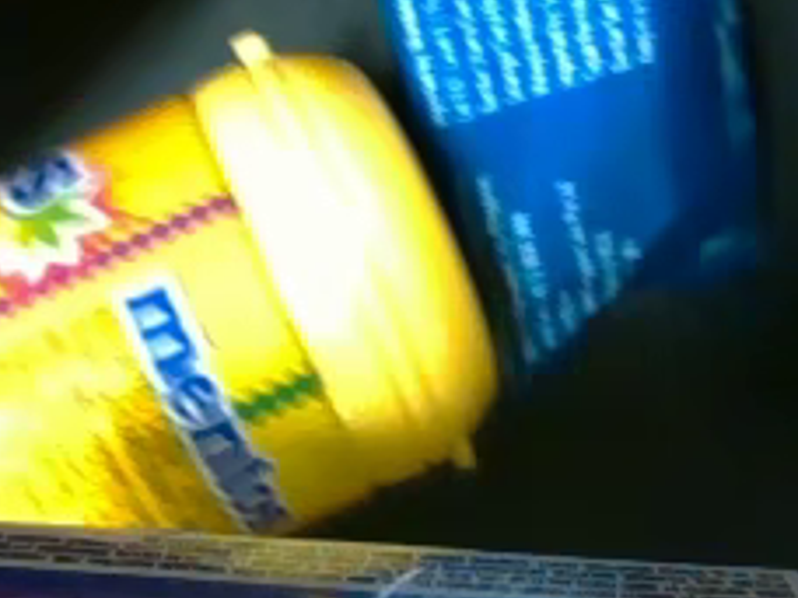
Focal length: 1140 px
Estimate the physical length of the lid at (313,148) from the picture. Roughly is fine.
Approximately 0.05 meters

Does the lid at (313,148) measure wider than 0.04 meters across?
No

